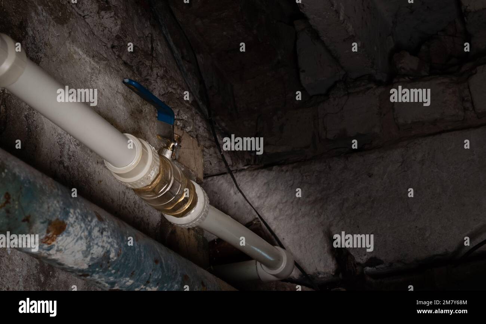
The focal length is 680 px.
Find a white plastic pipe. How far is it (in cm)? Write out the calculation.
Pixel: (240, 240)
Edges: (192, 209), (286, 277)
Size in pixels = √((286 − 192)² + (277 − 209)²) = 116 px
Physical size ≈ 15.5 cm
Depth = focal length × physical size / size in pixels = 680 × 15.5 / 116 = 90.9 cm
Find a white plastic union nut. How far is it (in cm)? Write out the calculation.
Pixel: (138, 165)
Edges: (124, 184), (151, 146)
Size in pixels = √((151 − 124)² + (184 − 146)²) = 47 px
Physical size ≈ 5.1 cm
Depth = focal length × physical size / size in pixels = 680 × 5.1 / 47 = 73.8 cm
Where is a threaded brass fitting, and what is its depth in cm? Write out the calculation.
Pixel: (169, 190)
Edges: (156, 176), (189, 211)
Size in pixels = √((189 − 156)² + (211 − 176)²) = 48 px
Physical size ≈ 5.5 cm
Depth = focal length × physical size / size in pixels = 680 × 5.5 / 48 = 77.9 cm
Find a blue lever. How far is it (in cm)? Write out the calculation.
Pixel: (152, 100)
Edges: (124, 78), (173, 121)
Size in pixels = √((173 − 124)² + (121 − 78)²) = 65 px
Physical size ≈ 8.4 cm
Depth = focal length × physical size / size in pixels = 680 × 8.4 / 65 = 87.9 cm
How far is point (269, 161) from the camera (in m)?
1.092
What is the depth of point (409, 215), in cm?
98.0
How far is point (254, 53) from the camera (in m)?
1.057
